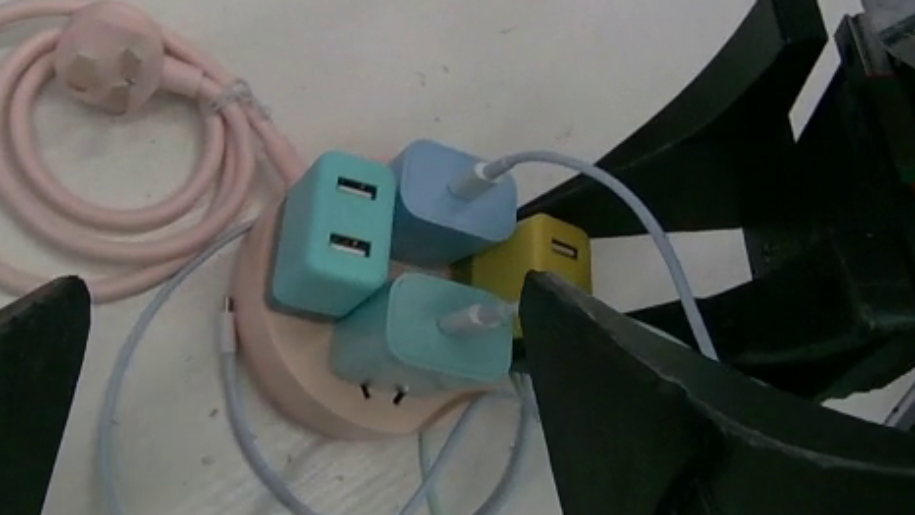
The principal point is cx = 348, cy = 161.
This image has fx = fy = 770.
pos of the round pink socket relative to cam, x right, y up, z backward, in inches (-0.6, -2.6, -9.3)
